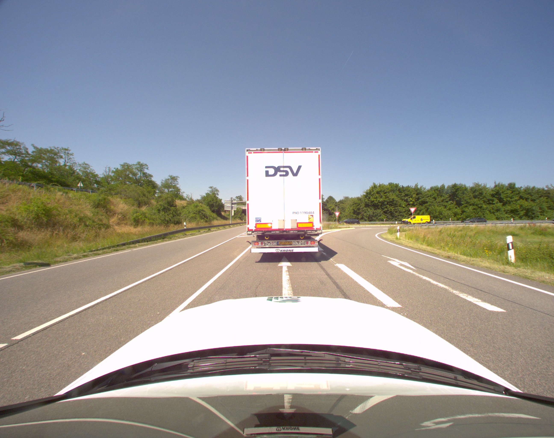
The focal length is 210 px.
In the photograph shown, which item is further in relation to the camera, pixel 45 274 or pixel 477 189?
pixel 477 189

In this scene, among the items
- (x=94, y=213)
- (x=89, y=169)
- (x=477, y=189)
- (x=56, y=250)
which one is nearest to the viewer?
(x=56, y=250)

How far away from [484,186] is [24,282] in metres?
81.4

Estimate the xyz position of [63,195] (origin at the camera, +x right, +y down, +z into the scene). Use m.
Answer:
(-17.98, -1.80, 17.12)

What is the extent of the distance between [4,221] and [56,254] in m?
5.24

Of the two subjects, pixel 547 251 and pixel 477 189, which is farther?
pixel 477 189

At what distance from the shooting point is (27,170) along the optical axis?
28891 millimetres

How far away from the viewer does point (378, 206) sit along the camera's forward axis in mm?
52444

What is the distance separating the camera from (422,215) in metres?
42.4

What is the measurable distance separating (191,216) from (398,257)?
32.1 m

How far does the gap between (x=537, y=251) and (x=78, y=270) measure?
1746 centimetres

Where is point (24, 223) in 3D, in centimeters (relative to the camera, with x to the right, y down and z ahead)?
(-1515, 34, 1227)

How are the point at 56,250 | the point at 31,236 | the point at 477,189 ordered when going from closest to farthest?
the point at 56,250
the point at 31,236
the point at 477,189

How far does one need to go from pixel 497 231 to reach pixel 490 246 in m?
28.6

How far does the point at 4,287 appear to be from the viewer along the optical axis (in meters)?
4.87

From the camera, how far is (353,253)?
9087mm

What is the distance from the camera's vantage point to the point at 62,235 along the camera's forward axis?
41.6 ft

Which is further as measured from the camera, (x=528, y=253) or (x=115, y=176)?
(x=115, y=176)

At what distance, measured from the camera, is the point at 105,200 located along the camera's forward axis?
69.4 ft

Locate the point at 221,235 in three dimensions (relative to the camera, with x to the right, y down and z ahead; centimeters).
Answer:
(-591, 171, 2061)

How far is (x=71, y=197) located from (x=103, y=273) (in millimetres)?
17212

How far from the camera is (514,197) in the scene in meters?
49.6

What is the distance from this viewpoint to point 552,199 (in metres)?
51.7
